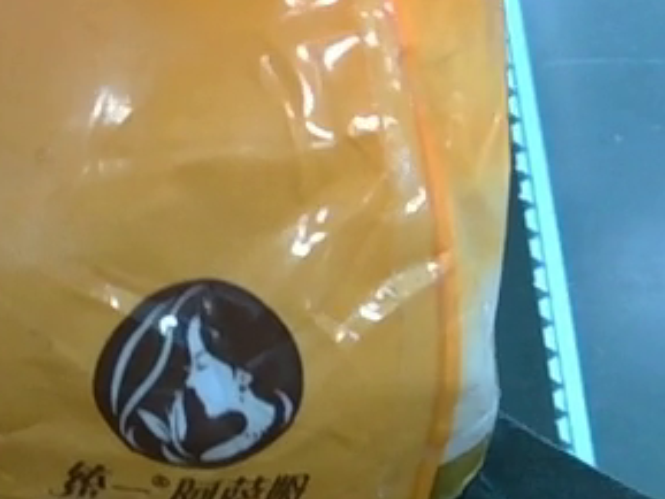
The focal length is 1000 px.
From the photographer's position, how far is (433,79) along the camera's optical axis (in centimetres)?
6.9

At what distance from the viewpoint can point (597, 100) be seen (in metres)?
0.395

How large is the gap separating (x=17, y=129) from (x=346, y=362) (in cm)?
2.7

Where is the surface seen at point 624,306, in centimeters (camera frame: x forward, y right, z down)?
(37.4, 10.2, 2.0)

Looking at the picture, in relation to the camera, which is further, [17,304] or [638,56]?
[638,56]

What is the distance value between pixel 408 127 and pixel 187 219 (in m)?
0.016

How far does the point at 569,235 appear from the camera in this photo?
375 mm

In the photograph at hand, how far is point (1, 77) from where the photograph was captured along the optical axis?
6.3cm

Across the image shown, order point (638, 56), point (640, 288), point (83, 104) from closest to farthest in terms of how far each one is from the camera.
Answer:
1. point (83, 104)
2. point (640, 288)
3. point (638, 56)

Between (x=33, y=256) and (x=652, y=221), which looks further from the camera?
(x=652, y=221)

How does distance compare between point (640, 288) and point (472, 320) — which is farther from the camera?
point (640, 288)

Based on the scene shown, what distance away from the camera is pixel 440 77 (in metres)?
0.070

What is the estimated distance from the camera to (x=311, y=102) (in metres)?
0.064

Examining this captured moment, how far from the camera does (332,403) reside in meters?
0.069

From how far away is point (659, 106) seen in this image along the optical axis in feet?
1.322

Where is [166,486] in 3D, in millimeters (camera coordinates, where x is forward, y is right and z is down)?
(69, -12, 16)

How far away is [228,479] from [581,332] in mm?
311

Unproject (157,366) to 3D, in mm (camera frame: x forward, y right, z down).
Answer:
(64, -11, 8)

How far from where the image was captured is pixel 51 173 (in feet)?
0.201

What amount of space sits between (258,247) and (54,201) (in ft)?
0.044

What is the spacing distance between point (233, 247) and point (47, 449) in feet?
0.064

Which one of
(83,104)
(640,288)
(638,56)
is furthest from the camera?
(638,56)
